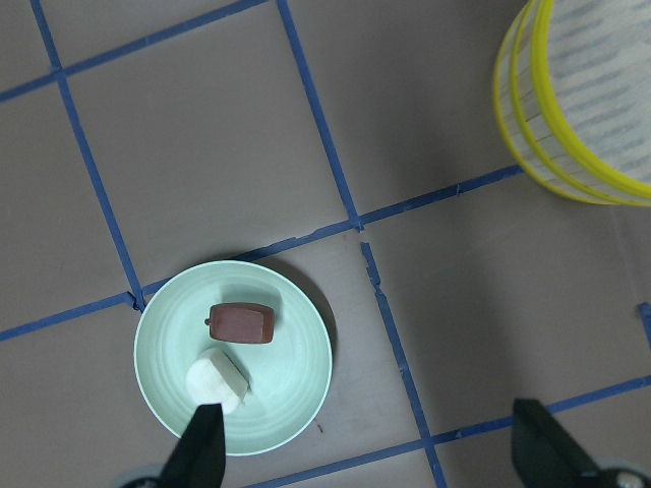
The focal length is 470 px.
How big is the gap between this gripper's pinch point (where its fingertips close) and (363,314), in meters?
0.318

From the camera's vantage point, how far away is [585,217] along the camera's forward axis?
0.454 m

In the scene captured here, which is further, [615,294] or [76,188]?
[76,188]

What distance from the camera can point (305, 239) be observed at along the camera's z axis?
18.72 inches

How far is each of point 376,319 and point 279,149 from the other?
19.7cm

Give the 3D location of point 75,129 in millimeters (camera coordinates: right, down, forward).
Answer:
(-259, -119, 482)

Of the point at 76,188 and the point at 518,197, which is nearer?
the point at 518,197

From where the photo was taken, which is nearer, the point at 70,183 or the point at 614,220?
the point at 614,220

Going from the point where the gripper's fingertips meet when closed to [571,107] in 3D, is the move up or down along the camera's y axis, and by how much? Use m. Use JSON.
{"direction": "up", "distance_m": 0.163}

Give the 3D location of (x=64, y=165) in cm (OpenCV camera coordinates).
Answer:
(-27.2, -8.3, 48.6)

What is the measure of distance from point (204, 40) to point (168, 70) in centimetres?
4.8

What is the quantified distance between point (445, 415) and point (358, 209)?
0.227 metres

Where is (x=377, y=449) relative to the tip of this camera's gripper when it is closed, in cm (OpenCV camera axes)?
(3.9, 15.4, 32.8)

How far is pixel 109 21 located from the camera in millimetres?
471

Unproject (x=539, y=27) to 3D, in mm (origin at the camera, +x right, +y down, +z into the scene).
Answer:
(149, -154, 332)

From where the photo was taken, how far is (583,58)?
357 mm

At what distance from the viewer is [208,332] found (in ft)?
1.594

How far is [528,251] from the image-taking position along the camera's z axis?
1.511 feet

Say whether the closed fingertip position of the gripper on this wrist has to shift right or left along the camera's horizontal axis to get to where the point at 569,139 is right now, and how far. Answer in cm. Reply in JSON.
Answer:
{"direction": "right", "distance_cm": 15.9}

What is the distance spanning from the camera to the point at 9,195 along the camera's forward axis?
493mm

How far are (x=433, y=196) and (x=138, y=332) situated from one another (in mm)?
320

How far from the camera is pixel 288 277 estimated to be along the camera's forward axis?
1.575 ft

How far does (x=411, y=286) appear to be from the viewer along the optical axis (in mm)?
472

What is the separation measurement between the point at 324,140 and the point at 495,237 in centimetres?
19.3

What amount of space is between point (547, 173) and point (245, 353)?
0.333 m
